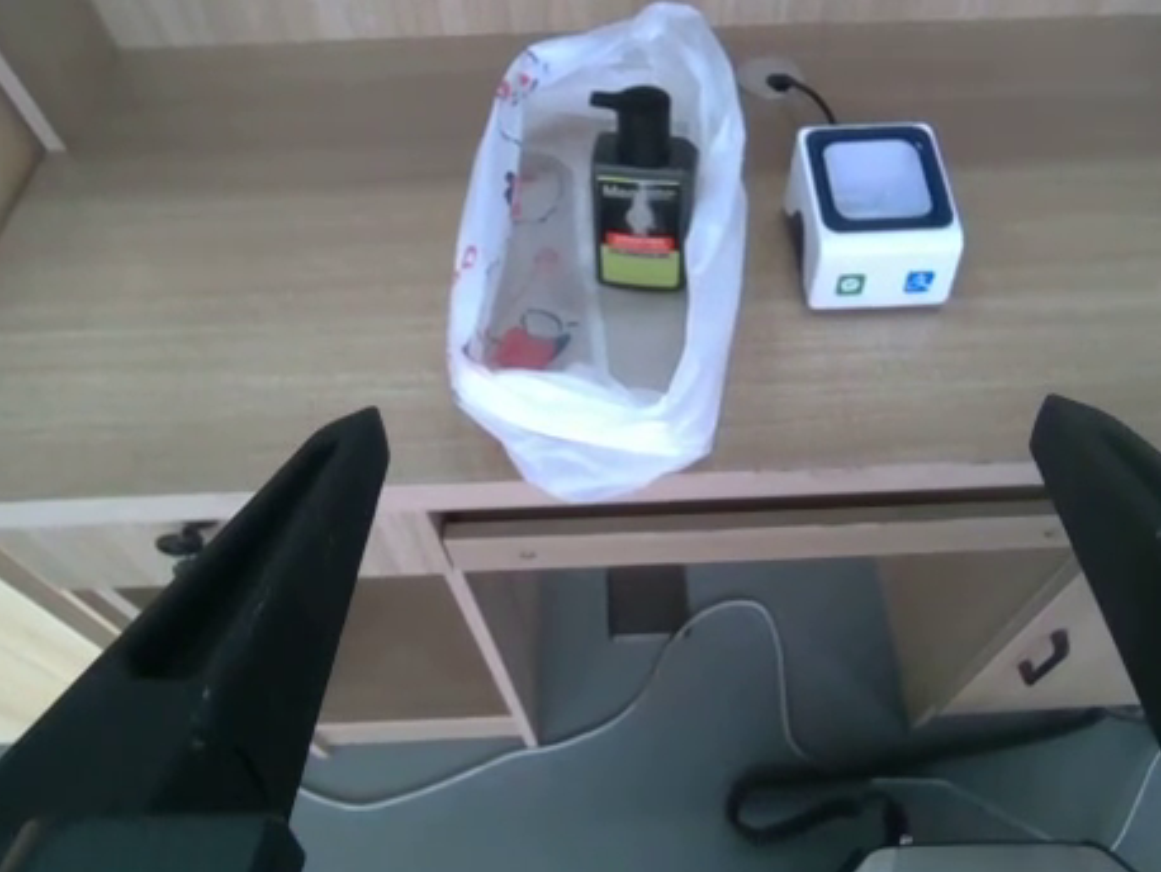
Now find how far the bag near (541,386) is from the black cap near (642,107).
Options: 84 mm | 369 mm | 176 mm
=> 176 mm
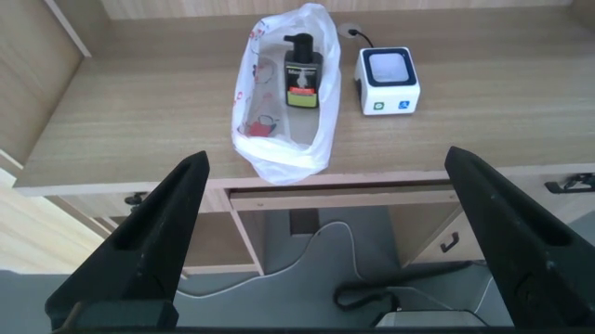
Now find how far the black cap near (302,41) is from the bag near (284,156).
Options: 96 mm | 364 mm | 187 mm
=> 187 mm
